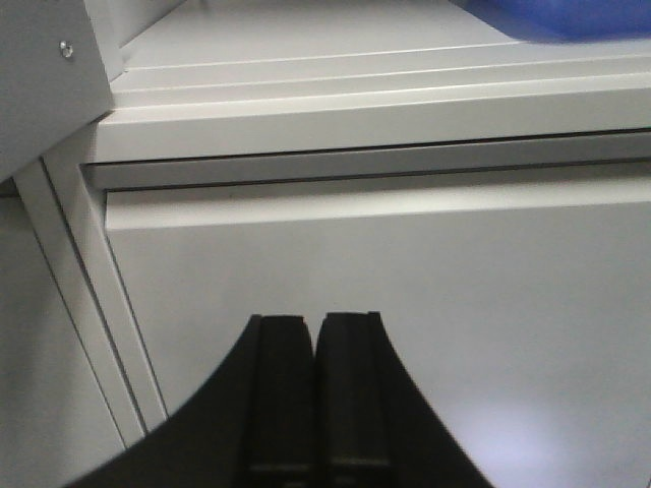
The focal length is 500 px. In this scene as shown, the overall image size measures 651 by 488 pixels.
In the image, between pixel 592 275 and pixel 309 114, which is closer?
pixel 309 114

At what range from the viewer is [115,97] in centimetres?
29.1

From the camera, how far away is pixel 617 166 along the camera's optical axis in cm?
29.4

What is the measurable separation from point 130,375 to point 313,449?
1.128ft

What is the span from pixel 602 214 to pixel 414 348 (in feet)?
0.486

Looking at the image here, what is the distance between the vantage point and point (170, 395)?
390mm

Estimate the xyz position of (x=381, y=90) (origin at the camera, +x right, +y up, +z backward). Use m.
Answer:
(0.039, 0.074, -0.284)

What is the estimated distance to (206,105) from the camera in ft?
0.948

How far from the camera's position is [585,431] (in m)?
0.406

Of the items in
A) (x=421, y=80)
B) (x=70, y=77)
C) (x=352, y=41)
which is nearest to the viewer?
(x=70, y=77)

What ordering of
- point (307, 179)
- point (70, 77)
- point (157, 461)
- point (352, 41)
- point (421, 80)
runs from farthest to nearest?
point (352, 41) > point (307, 179) > point (421, 80) > point (70, 77) > point (157, 461)

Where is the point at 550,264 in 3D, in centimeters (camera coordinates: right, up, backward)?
(14.9, -2.7, -31.6)

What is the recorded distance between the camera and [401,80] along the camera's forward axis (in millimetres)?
282

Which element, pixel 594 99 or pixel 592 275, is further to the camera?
pixel 592 275

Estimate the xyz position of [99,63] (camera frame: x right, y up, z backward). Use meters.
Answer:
(-0.115, 0.085, -0.272)

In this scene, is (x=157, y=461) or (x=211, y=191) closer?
(x=157, y=461)

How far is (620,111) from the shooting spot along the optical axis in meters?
0.264

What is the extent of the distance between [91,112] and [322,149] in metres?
0.125

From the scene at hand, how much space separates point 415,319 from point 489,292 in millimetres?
52

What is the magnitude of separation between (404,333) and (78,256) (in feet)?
0.732

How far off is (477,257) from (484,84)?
105mm

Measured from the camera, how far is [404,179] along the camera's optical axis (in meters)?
0.303

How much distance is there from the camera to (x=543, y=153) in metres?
0.279
